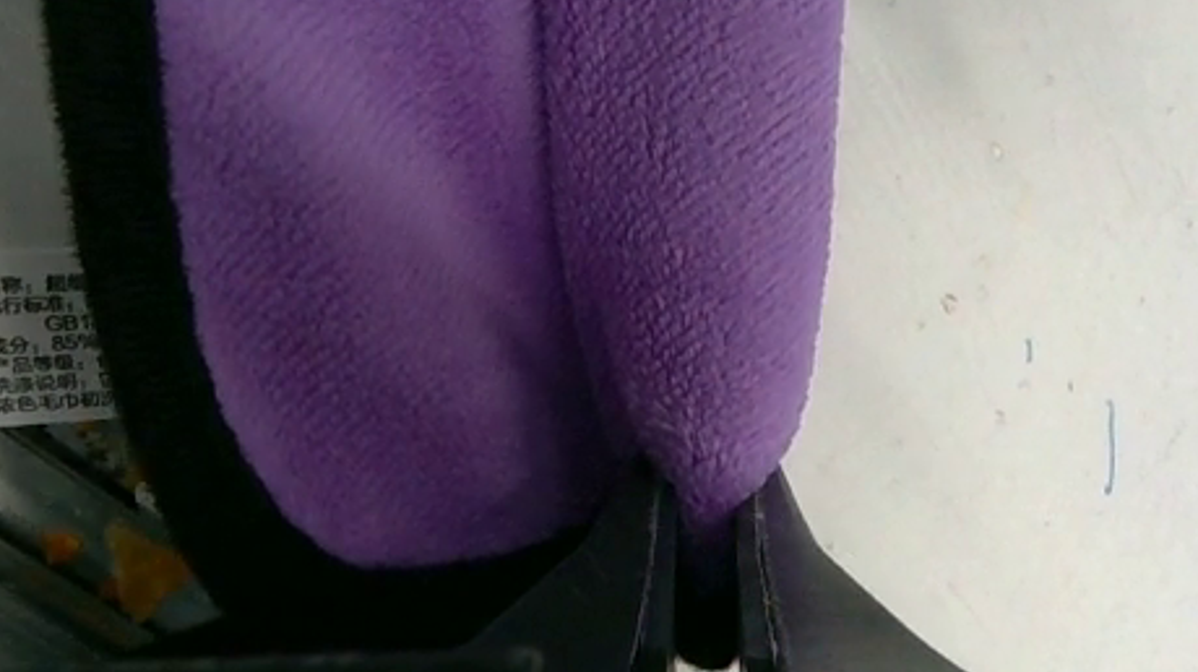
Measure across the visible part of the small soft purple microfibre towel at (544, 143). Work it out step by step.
Actual span ≈ 8.0 cm
Endpoints: (170, 143), (832, 143)
Apparent span = 832 - 170 = 662 px
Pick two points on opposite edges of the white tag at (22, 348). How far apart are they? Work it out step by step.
Actual span ≈ 2.0 cm
Endpoints: (4, 252), (36, 423)
Apparent span = sqrt((36 - 4)^2 + (423 - 252)^2) = 174 px
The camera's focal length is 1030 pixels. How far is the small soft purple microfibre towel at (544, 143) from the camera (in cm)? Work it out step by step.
Depth = focal length * actual span / apparent span = 1030 * 8.0 / 662 = 12.4 cm
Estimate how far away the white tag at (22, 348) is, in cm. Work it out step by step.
Depth = focal length * actual span / apparent span = 1030 * 2.0 / 174 = 11.8 cm
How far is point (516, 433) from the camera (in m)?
0.141
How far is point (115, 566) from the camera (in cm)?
12.8
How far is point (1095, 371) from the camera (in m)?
0.251
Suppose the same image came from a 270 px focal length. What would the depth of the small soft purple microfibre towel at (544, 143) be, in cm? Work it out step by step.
Depth = focal length * actual span / apparent span = 270 * 8.0 / 662 = 3.3 cm
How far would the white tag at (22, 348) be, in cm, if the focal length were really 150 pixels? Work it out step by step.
Depth = focal length * actual span / apparent span = 150 * 2.0 / 174 = 1.7 cm
